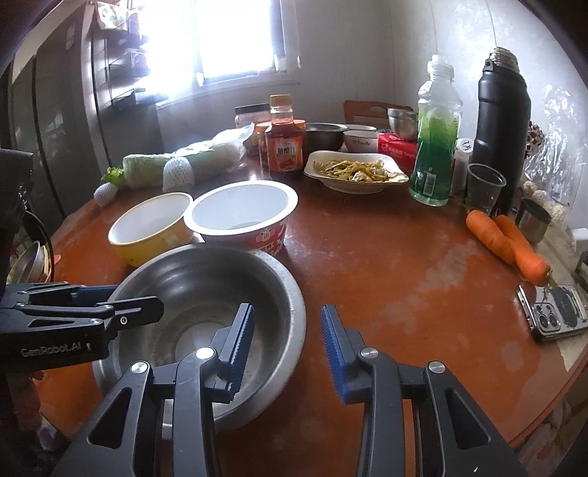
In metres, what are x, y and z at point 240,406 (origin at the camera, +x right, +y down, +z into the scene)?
(-0.022, 0.070, 0.083)

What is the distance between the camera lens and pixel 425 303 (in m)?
0.167

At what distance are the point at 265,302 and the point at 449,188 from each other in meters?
0.314

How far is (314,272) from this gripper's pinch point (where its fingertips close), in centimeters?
8.3

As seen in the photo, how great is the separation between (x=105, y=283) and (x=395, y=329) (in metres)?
0.308

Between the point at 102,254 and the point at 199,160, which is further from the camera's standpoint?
the point at 199,160

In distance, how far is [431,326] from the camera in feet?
0.488

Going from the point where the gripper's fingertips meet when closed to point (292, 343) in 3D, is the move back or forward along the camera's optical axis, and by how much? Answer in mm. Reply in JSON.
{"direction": "back", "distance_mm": 23}

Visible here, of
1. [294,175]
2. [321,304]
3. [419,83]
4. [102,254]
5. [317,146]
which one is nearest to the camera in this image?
[321,304]

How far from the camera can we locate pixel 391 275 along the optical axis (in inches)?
7.77

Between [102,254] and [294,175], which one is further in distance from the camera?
[294,175]

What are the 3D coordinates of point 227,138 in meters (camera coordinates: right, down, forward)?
(-0.119, -0.215, 0.384)

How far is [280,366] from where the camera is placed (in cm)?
9.8

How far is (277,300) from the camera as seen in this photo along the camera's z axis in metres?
0.145

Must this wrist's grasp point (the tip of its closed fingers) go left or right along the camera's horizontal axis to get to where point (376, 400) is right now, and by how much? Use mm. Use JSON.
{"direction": "right", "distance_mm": 24}

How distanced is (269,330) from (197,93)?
1.508 meters

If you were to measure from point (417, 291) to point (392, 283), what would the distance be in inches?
0.99

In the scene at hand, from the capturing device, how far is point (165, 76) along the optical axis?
969 millimetres

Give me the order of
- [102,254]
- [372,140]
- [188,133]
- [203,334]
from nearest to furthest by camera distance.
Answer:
[203,334], [102,254], [372,140], [188,133]

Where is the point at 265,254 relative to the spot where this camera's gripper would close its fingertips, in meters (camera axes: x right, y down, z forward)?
(-0.019, -0.034, 0.034)

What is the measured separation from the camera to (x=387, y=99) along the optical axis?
1.129m

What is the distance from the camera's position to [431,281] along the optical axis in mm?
185

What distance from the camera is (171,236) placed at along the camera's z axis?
0.658 ft

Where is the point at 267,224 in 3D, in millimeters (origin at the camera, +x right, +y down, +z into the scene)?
(-18, -20, 174)

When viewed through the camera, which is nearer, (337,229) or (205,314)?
(205,314)

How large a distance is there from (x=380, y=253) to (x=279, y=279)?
0.128m

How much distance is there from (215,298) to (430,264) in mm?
208
